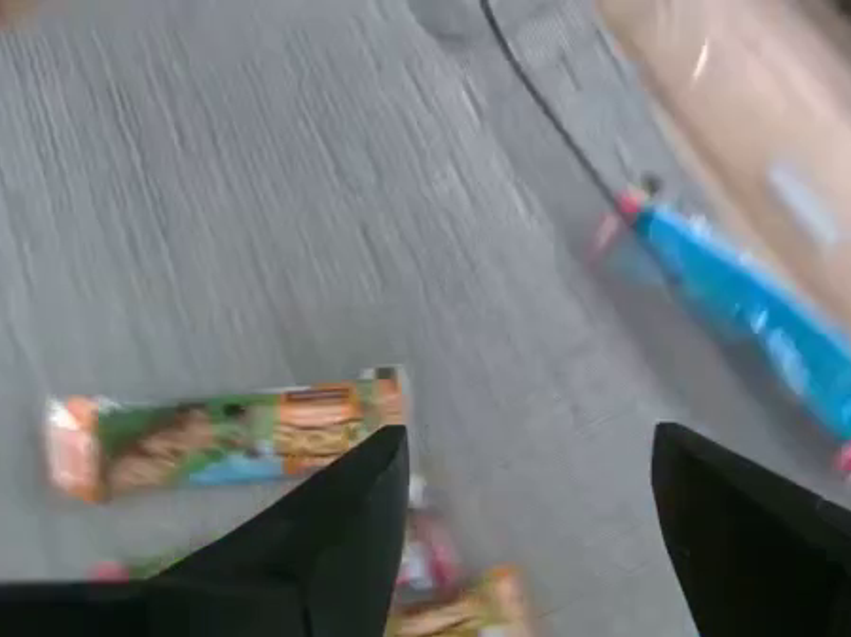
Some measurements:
1. Looking at the gripper, is the bright blue bar seen at x=766, y=323 off to its left or its right?
[A] right
[B] left
A
2. Estimate the distance from the camera to the bright blue bar seen at x=766, y=323.
[A] 228 mm
[B] 494 mm
A
